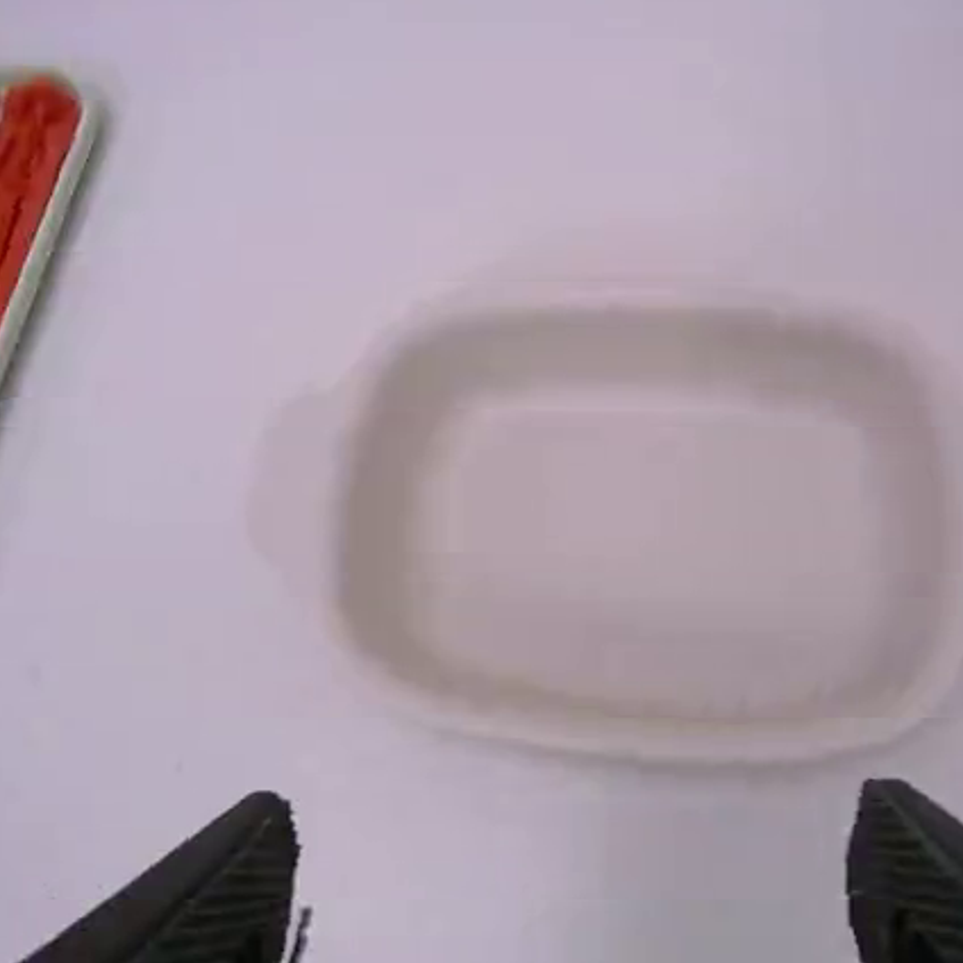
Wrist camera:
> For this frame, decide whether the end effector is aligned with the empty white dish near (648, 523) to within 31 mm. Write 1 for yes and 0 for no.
0
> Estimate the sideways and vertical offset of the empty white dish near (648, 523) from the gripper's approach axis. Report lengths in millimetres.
right 25 mm and down 64 mm
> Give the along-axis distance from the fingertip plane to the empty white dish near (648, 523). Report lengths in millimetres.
201 mm
